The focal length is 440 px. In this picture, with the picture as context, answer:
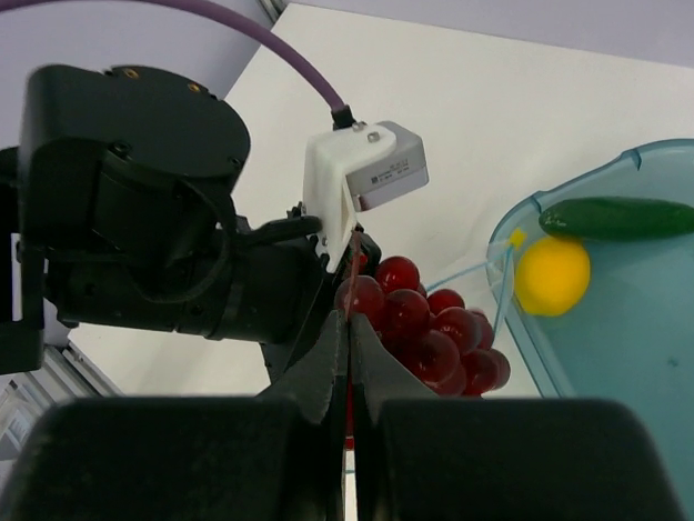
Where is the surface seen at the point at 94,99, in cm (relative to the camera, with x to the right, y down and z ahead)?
(-7.9, -5.0, 13.7)

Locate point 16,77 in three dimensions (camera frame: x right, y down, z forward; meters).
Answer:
(-0.429, -0.238, 0.568)

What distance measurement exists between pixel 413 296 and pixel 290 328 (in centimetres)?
7.9

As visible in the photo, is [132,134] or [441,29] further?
[441,29]

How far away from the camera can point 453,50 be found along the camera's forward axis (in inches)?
24.49

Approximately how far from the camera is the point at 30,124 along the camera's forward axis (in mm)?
133

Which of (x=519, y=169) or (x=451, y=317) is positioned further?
(x=519, y=169)

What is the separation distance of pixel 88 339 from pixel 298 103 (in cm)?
50.4

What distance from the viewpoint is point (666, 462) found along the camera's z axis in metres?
0.379

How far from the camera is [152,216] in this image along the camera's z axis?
0.155 meters

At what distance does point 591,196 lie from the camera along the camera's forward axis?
0.414m

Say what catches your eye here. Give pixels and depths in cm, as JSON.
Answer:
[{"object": "teal tray", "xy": [627, 381], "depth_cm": 41.0}, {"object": "yellow lemon", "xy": [552, 274], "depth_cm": 41.2}, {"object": "dark red grapes", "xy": [439, 327], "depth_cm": 18.7}]

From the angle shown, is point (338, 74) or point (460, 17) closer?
point (460, 17)

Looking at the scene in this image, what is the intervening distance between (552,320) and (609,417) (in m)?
0.467

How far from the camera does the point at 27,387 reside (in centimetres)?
70.1

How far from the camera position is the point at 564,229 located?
15.77 inches

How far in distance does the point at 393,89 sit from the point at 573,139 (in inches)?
10.27

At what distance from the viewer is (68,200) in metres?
0.146
